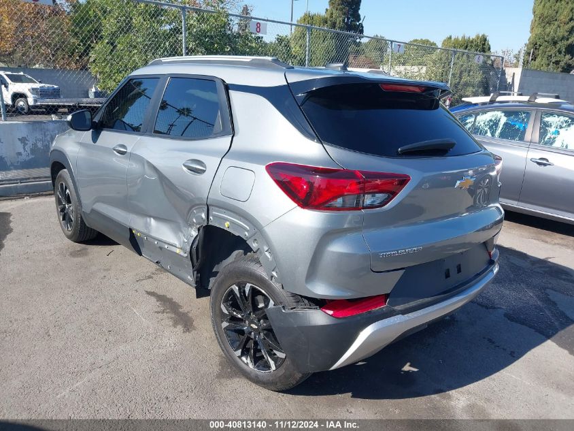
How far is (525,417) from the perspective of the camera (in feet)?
8.83

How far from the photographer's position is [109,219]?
13.1ft

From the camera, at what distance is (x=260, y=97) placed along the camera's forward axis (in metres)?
2.70

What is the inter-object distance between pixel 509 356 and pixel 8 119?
7.62 meters

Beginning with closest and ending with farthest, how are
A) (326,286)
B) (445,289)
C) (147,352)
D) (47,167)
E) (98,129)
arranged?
(326,286) → (445,289) → (147,352) → (98,129) → (47,167)

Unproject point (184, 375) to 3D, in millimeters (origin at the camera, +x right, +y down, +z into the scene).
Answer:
(-655, 1023, 2924)

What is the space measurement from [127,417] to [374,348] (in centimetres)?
142

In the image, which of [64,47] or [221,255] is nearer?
[221,255]

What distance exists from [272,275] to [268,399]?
0.84 m

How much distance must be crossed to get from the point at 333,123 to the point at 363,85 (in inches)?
13.9

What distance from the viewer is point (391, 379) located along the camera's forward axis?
298 cm

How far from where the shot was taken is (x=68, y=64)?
800 centimetres

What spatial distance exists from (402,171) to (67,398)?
2304 millimetres

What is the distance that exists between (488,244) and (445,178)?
2.61ft

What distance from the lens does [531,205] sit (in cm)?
600

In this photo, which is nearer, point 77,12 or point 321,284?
point 321,284

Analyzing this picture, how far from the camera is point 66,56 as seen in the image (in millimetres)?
7757

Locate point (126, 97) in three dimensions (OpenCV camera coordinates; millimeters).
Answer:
(-1402, -1026, 3985)

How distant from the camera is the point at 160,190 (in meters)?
3.24

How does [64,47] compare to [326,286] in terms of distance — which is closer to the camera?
[326,286]

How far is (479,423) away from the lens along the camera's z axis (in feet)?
8.59

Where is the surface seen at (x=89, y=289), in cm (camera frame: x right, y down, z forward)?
(-175, 65, 404)

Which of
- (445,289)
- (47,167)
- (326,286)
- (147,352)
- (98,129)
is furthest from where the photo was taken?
(47,167)
